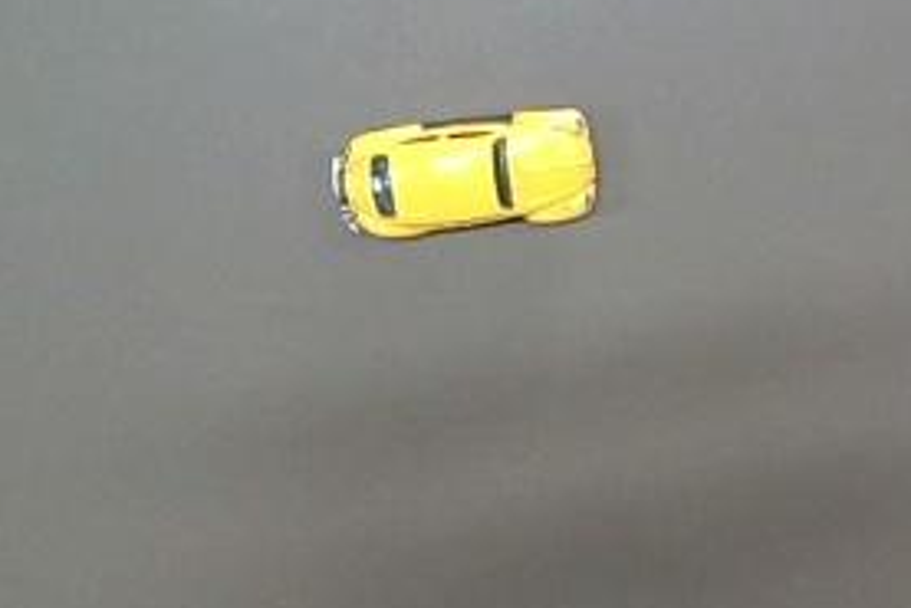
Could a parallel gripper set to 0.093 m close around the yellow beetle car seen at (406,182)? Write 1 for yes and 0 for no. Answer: 1
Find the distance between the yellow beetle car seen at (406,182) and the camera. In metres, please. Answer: Estimated at 0.526 m.
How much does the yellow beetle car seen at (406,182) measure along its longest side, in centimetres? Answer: About 11.2 cm, I think.
